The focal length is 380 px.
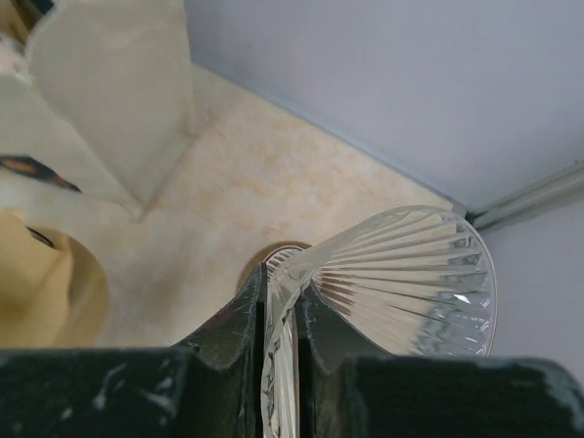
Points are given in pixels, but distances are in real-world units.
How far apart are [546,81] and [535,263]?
0.699 feet

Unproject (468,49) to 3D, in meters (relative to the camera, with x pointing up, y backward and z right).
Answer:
(0.165, -0.372, 0.171)

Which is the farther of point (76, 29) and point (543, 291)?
point (543, 291)

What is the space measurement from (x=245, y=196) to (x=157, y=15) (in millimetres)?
254

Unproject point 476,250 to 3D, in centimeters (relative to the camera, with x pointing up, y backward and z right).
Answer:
(-1.5, -18.3, 8.9)

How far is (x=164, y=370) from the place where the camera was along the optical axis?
3.4cm

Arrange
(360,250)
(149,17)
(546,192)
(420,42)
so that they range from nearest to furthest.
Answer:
(360,250) → (149,17) → (420,42) → (546,192)

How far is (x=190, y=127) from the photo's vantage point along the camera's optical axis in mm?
483

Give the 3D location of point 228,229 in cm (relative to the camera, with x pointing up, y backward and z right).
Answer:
(-1.3, -48.9, -8.1)

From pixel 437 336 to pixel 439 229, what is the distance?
2.25 inches

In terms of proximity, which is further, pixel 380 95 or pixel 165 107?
pixel 380 95

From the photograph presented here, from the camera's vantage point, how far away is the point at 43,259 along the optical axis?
23.2cm

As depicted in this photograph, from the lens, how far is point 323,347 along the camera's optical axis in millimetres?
77

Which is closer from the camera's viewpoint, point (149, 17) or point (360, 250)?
point (360, 250)

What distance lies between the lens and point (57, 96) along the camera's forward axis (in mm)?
253

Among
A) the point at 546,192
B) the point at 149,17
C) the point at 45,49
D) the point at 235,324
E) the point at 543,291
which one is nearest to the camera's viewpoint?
the point at 235,324

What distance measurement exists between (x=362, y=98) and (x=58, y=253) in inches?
15.30

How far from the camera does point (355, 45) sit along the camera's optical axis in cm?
42.4

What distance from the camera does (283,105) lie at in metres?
0.563

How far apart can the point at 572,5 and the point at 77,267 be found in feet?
1.374

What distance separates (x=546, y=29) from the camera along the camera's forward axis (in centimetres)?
32.7

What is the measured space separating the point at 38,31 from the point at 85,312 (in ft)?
0.642

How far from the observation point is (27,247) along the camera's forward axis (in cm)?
23.1
